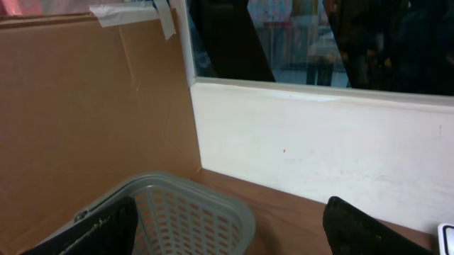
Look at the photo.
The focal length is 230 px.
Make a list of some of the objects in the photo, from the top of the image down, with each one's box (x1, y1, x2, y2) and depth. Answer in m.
1. brown cardboard box: [0, 14, 201, 254], 0.516 m
2. gray plastic basket: [52, 172, 255, 255], 0.509 m

